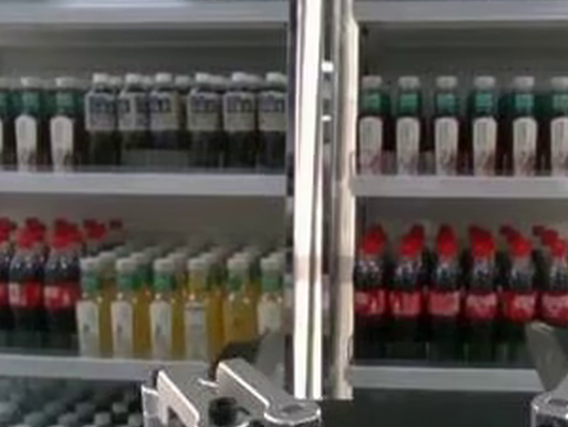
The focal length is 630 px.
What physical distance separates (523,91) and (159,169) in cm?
72.3

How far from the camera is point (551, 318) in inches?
42.54

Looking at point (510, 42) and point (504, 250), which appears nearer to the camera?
point (504, 250)

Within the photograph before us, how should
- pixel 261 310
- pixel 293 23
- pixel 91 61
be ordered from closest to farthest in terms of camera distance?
pixel 293 23
pixel 261 310
pixel 91 61

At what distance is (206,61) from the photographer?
61.45 inches

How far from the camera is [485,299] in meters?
1.11

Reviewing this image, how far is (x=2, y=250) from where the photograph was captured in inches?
53.07

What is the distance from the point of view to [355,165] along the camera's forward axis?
1.18 metres

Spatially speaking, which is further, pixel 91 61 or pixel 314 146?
pixel 91 61

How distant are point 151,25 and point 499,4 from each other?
69.9 cm

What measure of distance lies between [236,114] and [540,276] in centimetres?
65.8

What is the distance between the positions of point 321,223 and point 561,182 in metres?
0.44

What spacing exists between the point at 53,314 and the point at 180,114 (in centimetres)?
45.9

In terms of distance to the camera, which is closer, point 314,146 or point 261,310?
point 314,146

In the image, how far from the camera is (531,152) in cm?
111.6

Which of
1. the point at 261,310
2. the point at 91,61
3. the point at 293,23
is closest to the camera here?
the point at 293,23

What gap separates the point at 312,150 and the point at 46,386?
35.12 inches

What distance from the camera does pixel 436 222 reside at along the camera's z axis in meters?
1.43

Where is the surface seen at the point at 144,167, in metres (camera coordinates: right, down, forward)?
(-0.271, -0.093, 1.314)

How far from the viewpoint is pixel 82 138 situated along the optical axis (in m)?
1.34

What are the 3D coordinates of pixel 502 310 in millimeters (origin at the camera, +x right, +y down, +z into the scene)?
(402, 179, 1107)

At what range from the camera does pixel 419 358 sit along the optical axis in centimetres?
115.1

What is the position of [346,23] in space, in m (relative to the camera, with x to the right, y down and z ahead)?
(0.115, -0.346, 1.137)
